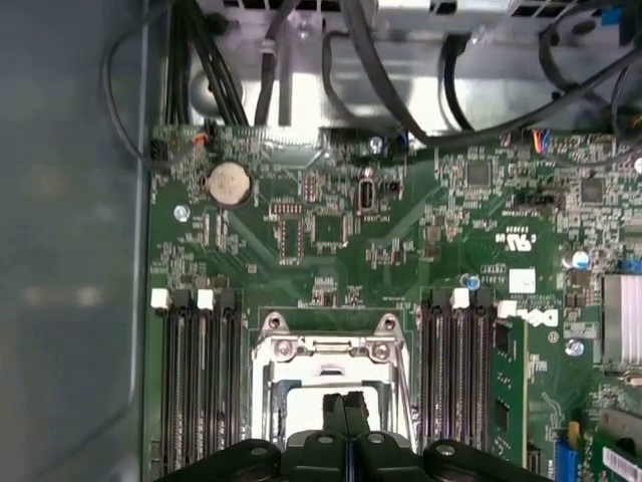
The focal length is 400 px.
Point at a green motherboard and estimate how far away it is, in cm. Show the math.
Pixel: (462, 278)
Edge pixels: (150, 303), (629, 304)
Span in pixels = √((629 − 150)² + (304 − 303)²) = 479 px
Real span ≈ 22.3 cm
Distance from the camera = focal length × real span ÷ span in pixels = 400 × 22.3 ÷ 479 = 18.6 cm
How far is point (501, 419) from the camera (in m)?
0.18
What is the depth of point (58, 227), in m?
0.13
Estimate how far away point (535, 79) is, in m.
0.21
